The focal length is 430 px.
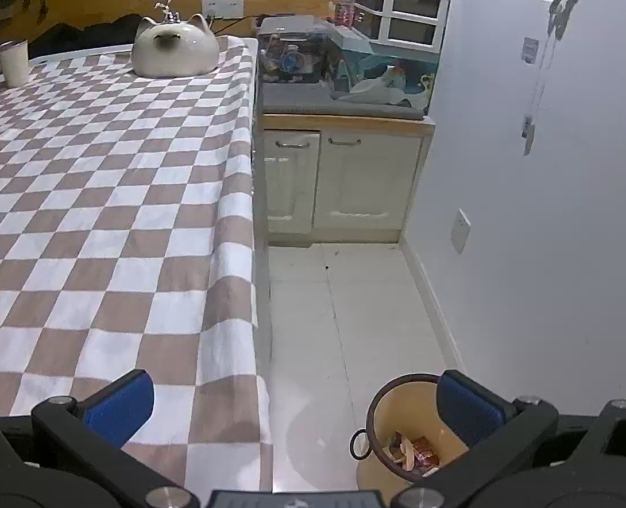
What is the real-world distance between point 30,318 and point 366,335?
3.637 feet

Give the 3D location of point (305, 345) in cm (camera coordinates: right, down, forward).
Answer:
(-2.2, 26.7, 123.0)

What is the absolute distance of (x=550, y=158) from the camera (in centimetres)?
76.3

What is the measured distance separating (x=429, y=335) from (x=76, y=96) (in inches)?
45.75

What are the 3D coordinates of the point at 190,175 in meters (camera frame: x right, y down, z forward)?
(-0.128, -0.083, 0.435)

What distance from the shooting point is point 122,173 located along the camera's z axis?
1.428 feet

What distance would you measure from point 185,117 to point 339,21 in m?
1.054

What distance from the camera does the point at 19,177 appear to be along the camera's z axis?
424mm

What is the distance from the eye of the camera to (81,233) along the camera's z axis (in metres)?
0.345

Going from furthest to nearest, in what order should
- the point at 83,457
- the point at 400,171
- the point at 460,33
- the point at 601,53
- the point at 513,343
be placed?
1. the point at 400,171
2. the point at 460,33
3. the point at 513,343
4. the point at 601,53
5. the point at 83,457

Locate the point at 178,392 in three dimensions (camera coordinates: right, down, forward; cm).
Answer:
(-7.8, 8.0, 23.1)

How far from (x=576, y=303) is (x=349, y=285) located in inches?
33.55

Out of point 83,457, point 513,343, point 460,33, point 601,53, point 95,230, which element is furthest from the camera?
point 460,33

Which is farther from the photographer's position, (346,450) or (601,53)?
(346,450)

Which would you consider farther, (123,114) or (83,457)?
(123,114)

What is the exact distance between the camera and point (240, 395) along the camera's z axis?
0.228 metres

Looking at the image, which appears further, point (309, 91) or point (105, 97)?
point (309, 91)

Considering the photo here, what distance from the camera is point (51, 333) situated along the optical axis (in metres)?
0.252

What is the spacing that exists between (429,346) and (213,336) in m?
1.116

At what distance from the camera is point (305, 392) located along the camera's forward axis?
110.7cm

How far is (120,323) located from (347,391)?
0.940m

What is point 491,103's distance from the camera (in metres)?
0.977

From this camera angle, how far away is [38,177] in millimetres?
423
